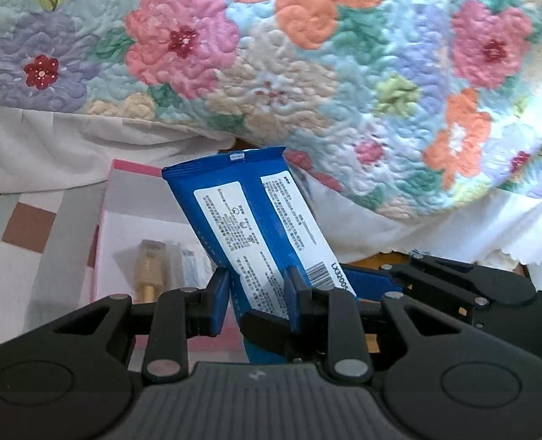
am i right that the point at 313,27 is further from camera than the point at 249,162
Return a boolean.
True
am i right that the point at 318,3 is further from camera than the point at 368,157
Return a boolean.
False
am i right that the point at 511,178 is further from camera than the point at 194,86
Return a boolean.
True
How far off is the point at 158,357 from whoever took this picture, in metres?
0.065
Tell me the distance between the point at 158,357 and the point at 313,27. Give it in metres.
0.336
Quick check: how far is the point at 318,3 from the point at 194,86, in metres?
0.192
